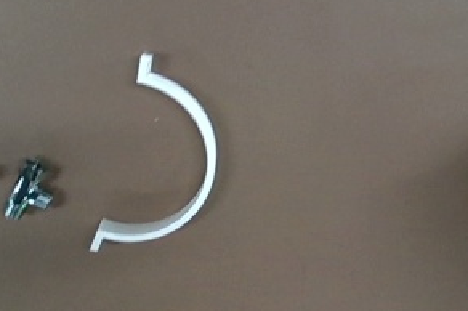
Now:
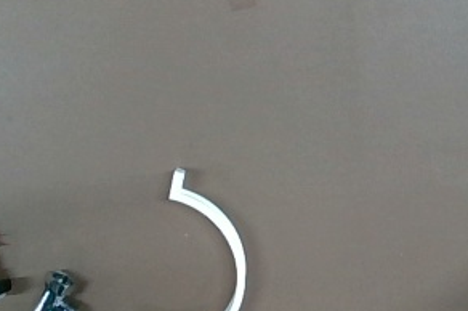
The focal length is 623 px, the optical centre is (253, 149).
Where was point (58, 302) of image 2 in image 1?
[33, 187]
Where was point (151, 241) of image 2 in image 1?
[122, 126]
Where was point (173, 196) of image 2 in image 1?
[142, 80]
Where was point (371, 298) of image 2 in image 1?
[338, 178]
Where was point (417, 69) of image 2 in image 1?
out of view
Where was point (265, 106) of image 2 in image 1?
out of view
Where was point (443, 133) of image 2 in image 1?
[409, 12]
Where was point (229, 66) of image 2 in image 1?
out of view
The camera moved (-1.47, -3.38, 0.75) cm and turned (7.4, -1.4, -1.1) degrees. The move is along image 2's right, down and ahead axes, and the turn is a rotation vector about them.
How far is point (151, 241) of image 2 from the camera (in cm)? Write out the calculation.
Same point in image 1: (122, 126)
Lens distortion: small
Without the rotation = (122, 126) rotated by (-7.4, 1.4, 1.1) degrees = (137, 204)
Parallax in y = 204 - 241 = -37 px
Pixels from centre = 204 - 149 = 55 px
Depth = (focal length · move down - pixels from centre · move ahead) / parallax = (623 · (-3.38) - 55 · 0.75) / (-37) = (-2105.74 - 41.25) / (-37) = -2146.99 / (-37) = 58.0 cm
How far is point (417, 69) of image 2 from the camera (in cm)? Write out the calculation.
Same point in image 1: out of view, so can't triangulate
Depth ≈ 55.5 cm
